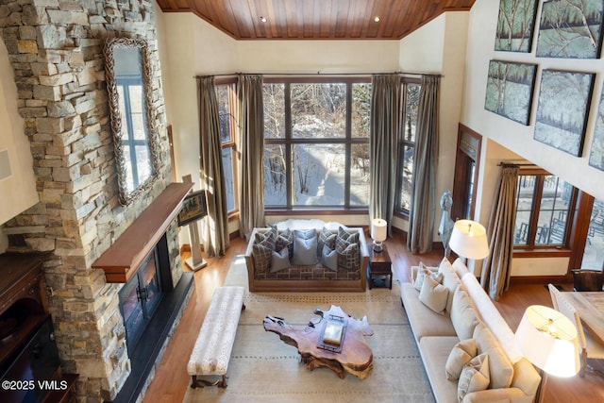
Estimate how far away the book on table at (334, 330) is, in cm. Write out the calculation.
Edge pixels: (336, 316), (330, 345)
Physical span ≈ 36.9 cm
Span in the image = √((336 - 330)² + (345 - 316)²) = 30 px
Focal length ≈ 460 px
Depth = focal length × physical span / span in the image = 460 × 36.9 / 30 = 565.8 cm
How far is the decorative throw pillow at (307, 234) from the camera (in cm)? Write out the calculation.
Edge pixels: (293, 235), (317, 233)
Physical span ≈ 40.0 cm
Span in the image = √((317 - 293)² + (235 - 233)²) = 24 px
Depth = focal length × physical span / span in the image = 460 × 40.0 / 24 = 766.7 cm
